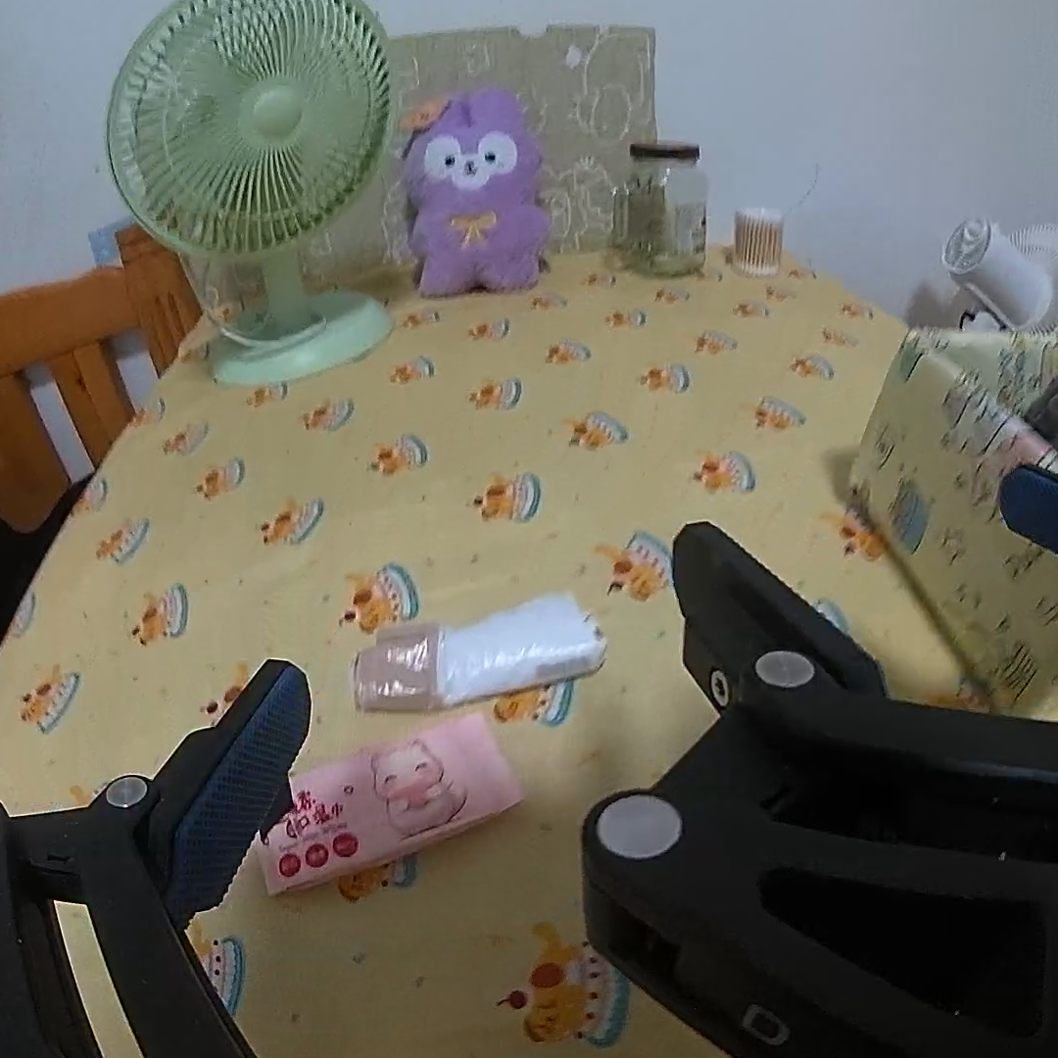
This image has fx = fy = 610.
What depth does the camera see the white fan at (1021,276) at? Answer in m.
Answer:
0.558 m
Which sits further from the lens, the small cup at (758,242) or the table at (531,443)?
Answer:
the small cup
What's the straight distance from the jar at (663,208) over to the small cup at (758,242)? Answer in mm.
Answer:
116 mm
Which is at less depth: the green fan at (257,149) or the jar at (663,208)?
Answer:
the green fan
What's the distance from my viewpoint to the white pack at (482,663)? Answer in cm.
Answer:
21.2 cm
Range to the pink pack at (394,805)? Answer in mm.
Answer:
173 mm
